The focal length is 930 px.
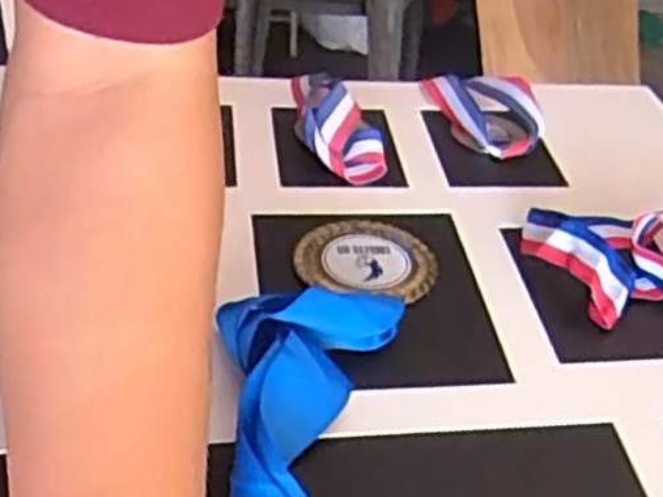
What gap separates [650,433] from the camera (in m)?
0.41

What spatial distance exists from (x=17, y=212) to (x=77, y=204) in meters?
0.02

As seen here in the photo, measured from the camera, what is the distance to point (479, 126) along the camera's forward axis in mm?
602

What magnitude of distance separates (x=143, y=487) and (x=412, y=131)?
1.270 ft

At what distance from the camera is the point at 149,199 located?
1.019 ft

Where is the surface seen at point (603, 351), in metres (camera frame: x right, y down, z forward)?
(0.137, 0.051, 0.460)

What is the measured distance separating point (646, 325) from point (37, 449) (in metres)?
0.32

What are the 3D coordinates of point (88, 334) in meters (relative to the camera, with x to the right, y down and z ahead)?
(-0.074, 0.027, 0.291)

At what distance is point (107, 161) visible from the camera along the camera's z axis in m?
0.31

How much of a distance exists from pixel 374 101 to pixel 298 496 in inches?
14.11

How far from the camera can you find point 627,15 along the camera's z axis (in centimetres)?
208.6

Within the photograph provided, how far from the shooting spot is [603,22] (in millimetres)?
2053

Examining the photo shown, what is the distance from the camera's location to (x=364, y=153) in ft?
1.83

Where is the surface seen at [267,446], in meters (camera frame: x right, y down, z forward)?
(-0.023, 0.072, 0.340)

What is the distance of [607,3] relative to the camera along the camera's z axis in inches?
79.74

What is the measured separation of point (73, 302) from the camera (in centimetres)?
29.4
